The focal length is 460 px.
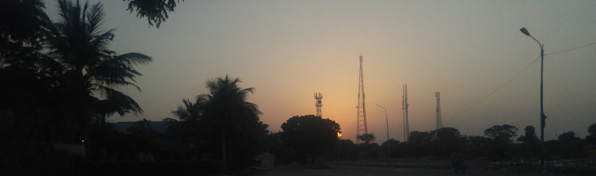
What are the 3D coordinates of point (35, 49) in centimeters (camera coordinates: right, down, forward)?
(-1002, -148, 1759)

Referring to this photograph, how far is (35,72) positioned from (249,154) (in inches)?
1022

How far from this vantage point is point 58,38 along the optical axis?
21297 millimetres

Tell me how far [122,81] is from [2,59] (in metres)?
6.53

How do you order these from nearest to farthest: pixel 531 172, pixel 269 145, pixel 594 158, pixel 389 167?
pixel 531 172
pixel 594 158
pixel 389 167
pixel 269 145

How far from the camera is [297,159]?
7094cm

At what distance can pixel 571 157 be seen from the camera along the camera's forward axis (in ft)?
151

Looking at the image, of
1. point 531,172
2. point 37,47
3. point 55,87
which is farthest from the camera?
point 531,172

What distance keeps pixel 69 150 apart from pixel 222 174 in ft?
45.3

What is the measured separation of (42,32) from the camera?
625 inches

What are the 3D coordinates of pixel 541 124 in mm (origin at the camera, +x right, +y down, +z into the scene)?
(15774, 2365, 29875)

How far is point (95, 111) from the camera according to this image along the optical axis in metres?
23.1

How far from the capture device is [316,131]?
6519cm

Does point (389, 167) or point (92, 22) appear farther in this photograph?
point (389, 167)

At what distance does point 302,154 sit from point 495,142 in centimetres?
2663

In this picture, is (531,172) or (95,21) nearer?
(95,21)

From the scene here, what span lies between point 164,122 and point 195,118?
732cm

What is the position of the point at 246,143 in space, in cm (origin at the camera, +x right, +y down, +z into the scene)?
(-472, 506, 4197)

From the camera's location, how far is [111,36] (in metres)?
22.9

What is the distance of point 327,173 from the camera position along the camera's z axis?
37062 millimetres

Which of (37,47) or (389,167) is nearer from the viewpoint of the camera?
(37,47)

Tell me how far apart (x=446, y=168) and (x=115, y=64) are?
3151cm

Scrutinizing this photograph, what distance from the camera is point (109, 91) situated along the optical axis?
76.2ft
